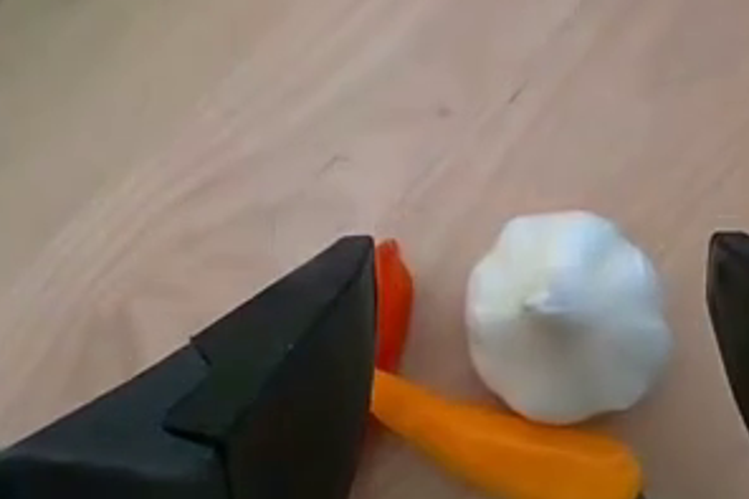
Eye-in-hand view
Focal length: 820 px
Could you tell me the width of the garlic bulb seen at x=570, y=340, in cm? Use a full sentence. The garlic bulb seen at x=570, y=340 is roughly 3.5 cm across.
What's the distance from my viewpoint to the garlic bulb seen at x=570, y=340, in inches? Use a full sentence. Relative to the camera, the garlic bulb seen at x=570, y=340 sits at a depth of 5.4 in.
